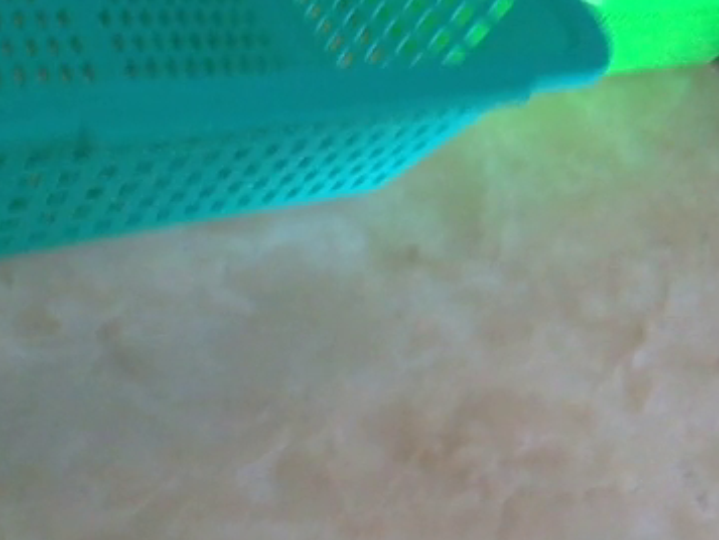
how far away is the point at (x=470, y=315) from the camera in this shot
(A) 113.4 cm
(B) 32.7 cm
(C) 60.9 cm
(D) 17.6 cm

B

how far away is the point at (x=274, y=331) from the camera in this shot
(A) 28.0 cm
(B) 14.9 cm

A

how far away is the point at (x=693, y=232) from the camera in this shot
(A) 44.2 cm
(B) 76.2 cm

A

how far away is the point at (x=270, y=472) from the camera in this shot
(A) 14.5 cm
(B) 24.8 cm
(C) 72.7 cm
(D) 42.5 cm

B

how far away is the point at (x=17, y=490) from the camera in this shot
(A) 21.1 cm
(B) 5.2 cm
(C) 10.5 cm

A

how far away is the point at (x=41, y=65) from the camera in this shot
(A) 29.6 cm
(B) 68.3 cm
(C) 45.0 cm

A

